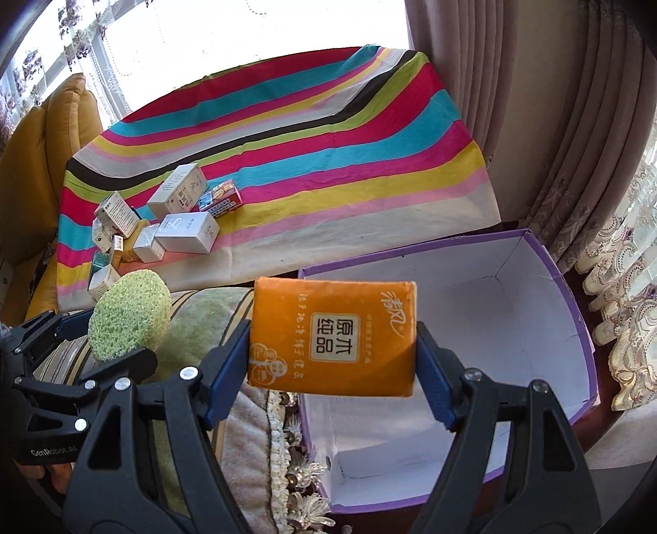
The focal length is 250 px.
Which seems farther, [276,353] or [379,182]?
[379,182]

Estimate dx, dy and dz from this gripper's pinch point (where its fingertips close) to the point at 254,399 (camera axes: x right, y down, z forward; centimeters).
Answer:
(-5.4, 6.2, 1.8)

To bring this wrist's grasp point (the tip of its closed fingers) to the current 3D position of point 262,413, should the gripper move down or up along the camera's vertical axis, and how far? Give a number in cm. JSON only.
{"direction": "down", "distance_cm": 6.8}

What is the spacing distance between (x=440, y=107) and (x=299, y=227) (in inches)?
11.66

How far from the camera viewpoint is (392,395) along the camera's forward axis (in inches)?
3.66

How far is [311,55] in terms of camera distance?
0.536 metres

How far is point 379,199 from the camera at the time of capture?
1.043ft

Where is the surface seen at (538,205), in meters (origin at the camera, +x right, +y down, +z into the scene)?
(0.816, -0.198, 0.742)

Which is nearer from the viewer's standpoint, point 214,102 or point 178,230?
point 178,230

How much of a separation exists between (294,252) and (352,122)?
0.331 metres

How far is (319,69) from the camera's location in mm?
555

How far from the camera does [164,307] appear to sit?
129mm

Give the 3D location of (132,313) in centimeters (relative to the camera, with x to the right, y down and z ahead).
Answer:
(-12.5, 3.6, 11.9)

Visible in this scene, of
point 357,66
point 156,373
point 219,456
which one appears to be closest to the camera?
point 219,456

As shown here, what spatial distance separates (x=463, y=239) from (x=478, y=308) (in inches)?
5.03

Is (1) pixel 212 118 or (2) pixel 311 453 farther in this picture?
(1) pixel 212 118

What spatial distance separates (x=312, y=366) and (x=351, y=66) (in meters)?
0.707

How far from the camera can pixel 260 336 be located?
10.1 centimetres

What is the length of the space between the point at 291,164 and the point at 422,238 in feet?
0.786

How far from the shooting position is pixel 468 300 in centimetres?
32.6

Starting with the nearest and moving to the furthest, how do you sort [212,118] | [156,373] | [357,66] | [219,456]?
[219,456] < [156,373] < [357,66] < [212,118]

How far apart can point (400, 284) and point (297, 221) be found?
22.2 cm

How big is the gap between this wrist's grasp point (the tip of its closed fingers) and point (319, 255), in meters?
0.151

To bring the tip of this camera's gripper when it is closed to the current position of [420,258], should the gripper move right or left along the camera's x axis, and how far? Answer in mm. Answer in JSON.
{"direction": "right", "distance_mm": 98}

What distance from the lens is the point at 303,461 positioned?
140 mm

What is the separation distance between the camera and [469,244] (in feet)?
0.868

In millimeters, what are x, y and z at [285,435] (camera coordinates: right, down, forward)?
(-32, 122, 137)
